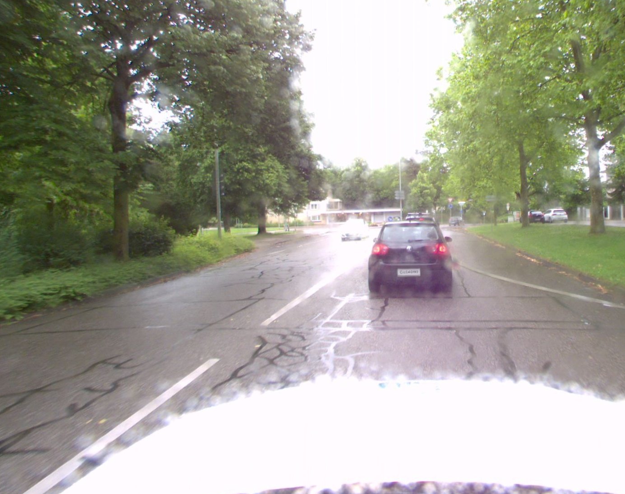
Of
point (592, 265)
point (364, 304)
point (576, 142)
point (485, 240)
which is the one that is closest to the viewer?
point (364, 304)

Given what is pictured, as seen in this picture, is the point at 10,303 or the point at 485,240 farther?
the point at 485,240

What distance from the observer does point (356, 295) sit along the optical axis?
8.78 m

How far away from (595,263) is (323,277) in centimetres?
726

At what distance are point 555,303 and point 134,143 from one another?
12.9 m

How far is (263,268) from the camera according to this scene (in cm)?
1536

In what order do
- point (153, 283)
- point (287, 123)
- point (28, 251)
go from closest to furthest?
point (28, 251) → point (153, 283) → point (287, 123)

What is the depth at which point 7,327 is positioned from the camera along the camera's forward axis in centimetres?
882

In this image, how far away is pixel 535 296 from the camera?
7898 millimetres

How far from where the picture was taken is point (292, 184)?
4257cm

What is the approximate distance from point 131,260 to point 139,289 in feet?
10.2

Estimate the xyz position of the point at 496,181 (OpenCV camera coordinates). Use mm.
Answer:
(16304, -5659, 36119)

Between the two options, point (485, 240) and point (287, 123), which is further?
point (485, 240)

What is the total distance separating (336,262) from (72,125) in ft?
26.8

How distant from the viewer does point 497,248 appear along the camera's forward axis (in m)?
19.9

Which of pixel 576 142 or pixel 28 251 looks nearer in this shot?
pixel 28 251

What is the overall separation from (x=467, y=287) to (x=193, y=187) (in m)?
30.4

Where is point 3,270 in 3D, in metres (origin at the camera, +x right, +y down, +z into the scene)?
(-5.87, 0.39, 10.23)

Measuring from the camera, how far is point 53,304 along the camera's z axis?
9.94m

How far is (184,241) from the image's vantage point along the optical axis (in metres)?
20.7

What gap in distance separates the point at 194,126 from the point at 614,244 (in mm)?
16372

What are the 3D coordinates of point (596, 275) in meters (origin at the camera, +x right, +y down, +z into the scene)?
(6.54, 0.69, 9.05)

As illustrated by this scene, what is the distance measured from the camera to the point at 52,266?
12.4 metres
